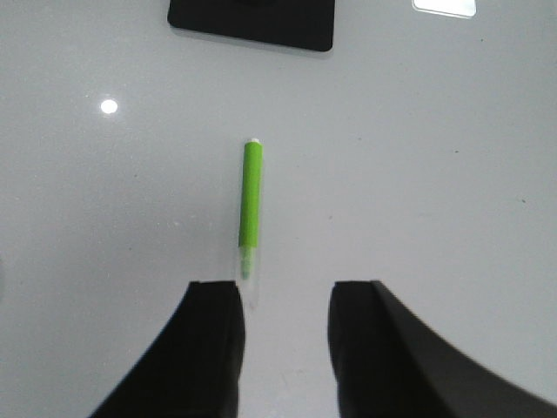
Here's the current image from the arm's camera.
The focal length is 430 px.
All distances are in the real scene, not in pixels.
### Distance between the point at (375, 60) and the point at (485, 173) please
15.5 cm

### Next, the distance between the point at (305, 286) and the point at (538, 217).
23.7 cm

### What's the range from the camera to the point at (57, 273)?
33.2 cm

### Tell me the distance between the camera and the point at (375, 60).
43.7 cm

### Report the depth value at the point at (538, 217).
41.0 cm

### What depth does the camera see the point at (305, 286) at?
35.7 cm

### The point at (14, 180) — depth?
34.8 cm

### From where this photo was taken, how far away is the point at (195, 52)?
40.9 cm

